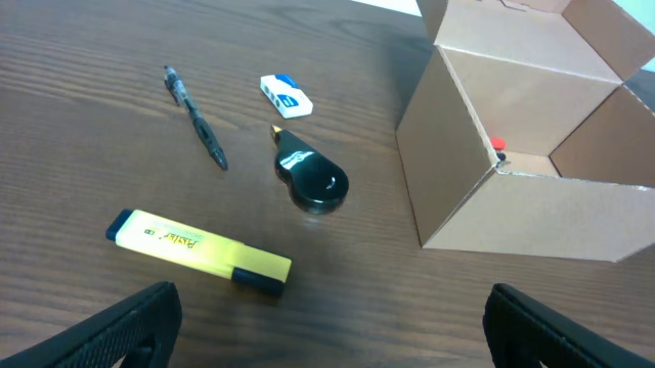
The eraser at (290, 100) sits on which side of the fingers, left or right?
left

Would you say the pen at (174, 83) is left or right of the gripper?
left

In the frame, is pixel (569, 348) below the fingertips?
yes

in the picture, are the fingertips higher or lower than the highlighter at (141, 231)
lower

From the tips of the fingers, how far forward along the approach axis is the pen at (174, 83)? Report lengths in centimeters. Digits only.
24.6

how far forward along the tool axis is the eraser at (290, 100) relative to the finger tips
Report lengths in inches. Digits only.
9.7

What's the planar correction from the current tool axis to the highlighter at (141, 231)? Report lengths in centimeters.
left: 11.7, down: 4.5

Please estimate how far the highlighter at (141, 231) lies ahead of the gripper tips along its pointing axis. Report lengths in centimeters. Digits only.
10.1

